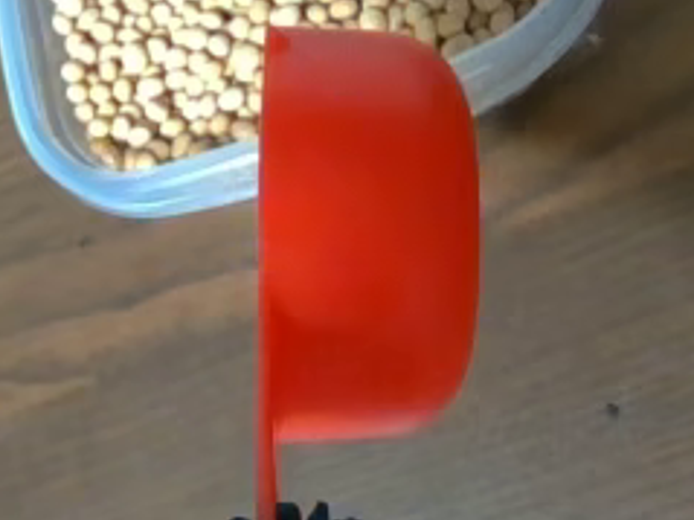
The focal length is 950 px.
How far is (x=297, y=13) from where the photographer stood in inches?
9.81

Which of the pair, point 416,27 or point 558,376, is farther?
point 558,376

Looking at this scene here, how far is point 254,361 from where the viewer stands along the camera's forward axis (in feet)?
0.968

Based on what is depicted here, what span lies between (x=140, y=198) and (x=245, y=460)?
0.096m

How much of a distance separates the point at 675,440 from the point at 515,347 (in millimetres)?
48

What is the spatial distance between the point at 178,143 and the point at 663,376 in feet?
0.475

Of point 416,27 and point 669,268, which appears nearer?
point 416,27

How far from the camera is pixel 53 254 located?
32.2cm

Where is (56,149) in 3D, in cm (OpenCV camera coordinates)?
(-7.7, -2.9, 24.4)

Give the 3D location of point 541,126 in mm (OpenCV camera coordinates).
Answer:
(56, -39, 282)

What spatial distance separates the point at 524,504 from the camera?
265 millimetres

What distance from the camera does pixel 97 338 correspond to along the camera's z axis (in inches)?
12.27

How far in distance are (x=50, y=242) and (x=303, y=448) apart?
11.7cm

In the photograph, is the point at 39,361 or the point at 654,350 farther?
the point at 39,361

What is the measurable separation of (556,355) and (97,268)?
0.501 feet

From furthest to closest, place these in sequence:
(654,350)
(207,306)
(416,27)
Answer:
(207,306), (654,350), (416,27)

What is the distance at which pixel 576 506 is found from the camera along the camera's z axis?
10.29 inches

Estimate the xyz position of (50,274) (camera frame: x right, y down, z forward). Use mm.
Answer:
(-103, 5, 321)

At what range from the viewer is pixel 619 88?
278 millimetres

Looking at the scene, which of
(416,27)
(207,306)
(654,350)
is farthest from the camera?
(207,306)

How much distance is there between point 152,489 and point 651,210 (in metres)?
0.172

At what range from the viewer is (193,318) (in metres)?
0.303

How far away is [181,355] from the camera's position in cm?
30.2
